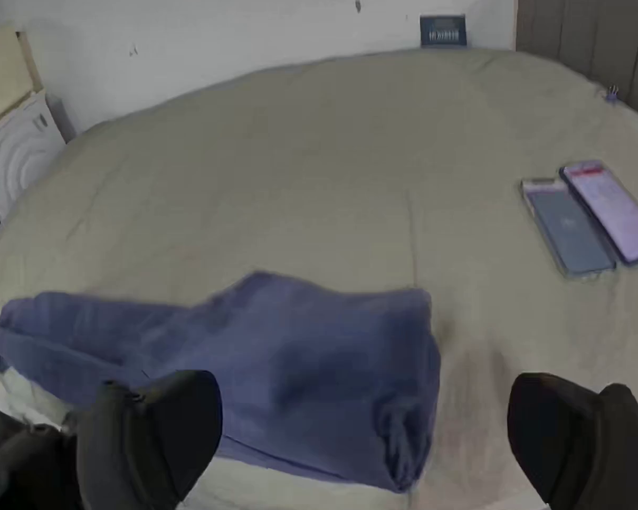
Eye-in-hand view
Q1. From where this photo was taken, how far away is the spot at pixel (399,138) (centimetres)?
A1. The spot at pixel (399,138) sits 44.0cm from the camera.

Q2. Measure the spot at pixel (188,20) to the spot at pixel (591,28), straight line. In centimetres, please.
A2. The spot at pixel (591,28) lies at a distance from the spot at pixel (188,20) of about 132.5cm.

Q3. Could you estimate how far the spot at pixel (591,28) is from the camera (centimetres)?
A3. In this image, the depth of the spot at pixel (591,28) is roughly 34.2cm.

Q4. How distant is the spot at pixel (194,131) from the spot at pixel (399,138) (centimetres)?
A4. The distance of the spot at pixel (399,138) from the spot at pixel (194,131) is about 52.3cm.

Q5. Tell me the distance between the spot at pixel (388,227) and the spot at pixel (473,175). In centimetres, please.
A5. The spot at pixel (388,227) and the spot at pixel (473,175) are 14.7cm apart.

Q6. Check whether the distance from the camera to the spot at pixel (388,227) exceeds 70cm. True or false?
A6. false

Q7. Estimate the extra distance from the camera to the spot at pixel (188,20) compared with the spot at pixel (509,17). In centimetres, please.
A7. Measured from the camera, the spot at pixel (188,20) sits behind the spot at pixel (509,17) by 14.8cm.

